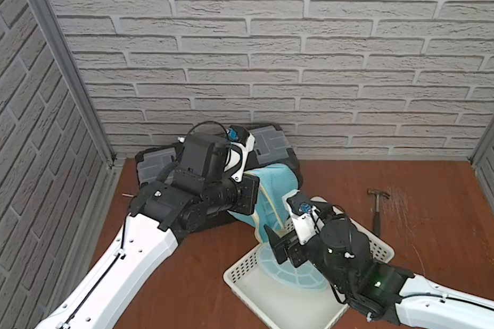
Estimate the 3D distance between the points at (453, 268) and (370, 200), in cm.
28.4
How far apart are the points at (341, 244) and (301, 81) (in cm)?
63.4
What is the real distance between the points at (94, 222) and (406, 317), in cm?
89.9
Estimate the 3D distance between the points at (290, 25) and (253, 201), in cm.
51.7
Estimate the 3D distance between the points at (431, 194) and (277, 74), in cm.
56.9
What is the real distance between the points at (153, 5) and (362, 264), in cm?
75.9
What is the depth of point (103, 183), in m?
1.220
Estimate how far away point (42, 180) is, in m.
0.915
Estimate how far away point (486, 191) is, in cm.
121.7
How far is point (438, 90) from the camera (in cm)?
108.3
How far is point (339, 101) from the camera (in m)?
1.111
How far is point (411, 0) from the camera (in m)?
0.889
